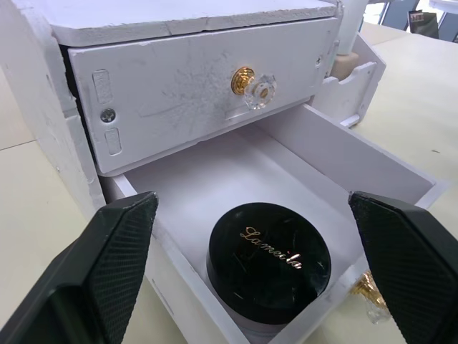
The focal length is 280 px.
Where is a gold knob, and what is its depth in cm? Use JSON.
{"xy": [244, 75], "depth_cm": 13.7}
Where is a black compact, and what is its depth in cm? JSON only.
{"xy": [269, 259], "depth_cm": 9.4}
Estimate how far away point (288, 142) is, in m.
0.225
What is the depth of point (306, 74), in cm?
17.5
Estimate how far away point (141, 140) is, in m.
0.123
